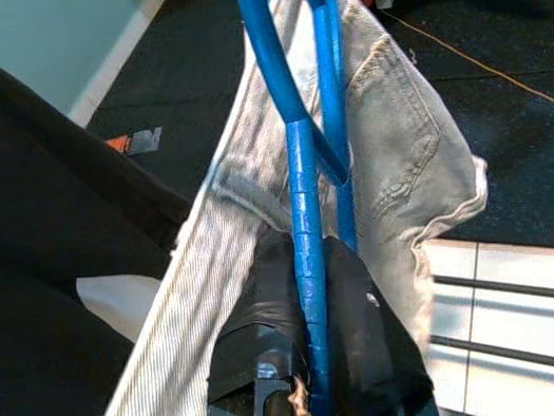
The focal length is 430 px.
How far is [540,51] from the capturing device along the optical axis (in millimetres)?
1040

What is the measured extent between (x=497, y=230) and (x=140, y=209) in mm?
694

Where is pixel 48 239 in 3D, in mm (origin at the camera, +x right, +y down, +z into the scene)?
(-294, 40, 533)

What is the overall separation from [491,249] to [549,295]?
0.13 m

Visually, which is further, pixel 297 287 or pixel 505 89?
pixel 505 89

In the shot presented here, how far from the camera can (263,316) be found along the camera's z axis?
6.8 centimetres

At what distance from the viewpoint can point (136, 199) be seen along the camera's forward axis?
0.64 m

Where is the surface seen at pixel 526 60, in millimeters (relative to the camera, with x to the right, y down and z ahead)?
(601, -356, 1041)

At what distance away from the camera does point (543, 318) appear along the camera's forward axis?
2.553 feet

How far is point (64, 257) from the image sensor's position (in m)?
0.56

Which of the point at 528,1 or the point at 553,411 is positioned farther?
the point at 528,1

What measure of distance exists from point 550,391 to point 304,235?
83.5 centimetres

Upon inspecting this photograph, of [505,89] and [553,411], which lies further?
[505,89]

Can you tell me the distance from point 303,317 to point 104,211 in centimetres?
59.4

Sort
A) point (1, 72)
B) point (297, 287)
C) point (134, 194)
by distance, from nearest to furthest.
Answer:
point (297, 287), point (1, 72), point (134, 194)

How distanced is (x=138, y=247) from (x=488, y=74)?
92.7cm

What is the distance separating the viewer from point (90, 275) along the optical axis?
59.9 cm

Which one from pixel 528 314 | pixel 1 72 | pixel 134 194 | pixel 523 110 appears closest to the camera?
pixel 1 72

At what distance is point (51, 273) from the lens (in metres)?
0.55

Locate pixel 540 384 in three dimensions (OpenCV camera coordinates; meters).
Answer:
(0.442, 0.296, 0.729)

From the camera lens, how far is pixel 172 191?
677 millimetres

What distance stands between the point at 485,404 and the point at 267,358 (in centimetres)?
82.6

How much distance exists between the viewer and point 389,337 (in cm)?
6.8
